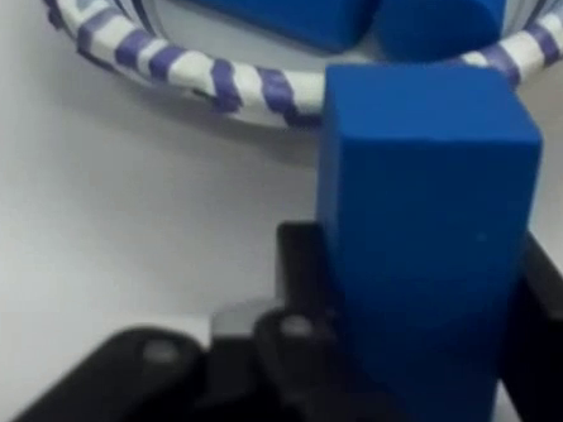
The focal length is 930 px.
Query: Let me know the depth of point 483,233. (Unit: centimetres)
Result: ~14.6 cm
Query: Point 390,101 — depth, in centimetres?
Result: ~15.2 cm
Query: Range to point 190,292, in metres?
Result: ~0.205 m
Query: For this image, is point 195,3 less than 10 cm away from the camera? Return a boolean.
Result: false
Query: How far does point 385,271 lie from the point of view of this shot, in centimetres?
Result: ~14.8 cm
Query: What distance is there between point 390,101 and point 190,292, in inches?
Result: ~2.9 in
